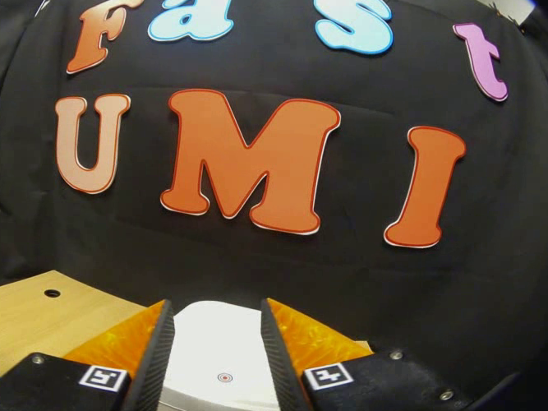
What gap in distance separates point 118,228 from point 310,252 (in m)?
0.49

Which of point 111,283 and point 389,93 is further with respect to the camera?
point 111,283

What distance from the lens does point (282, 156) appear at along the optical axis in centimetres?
51.8

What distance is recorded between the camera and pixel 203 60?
1.606 feet

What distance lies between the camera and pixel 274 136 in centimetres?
51.0

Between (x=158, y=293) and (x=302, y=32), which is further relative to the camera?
(x=158, y=293)

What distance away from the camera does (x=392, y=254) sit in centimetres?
54.2

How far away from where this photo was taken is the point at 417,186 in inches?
19.50

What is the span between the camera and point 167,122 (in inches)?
20.85

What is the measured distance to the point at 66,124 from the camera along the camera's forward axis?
21.69 inches

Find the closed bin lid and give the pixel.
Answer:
(219, 356)

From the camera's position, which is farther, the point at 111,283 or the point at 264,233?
the point at 111,283

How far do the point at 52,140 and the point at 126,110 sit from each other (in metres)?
0.35

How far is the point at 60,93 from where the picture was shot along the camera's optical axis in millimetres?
542

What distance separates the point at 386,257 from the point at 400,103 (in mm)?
369

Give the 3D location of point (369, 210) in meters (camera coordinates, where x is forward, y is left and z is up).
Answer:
(0.526, -0.201, -0.013)

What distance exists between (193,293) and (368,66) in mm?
738

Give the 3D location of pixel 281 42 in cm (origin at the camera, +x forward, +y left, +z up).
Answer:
(46.6, -3.9, 39.2)
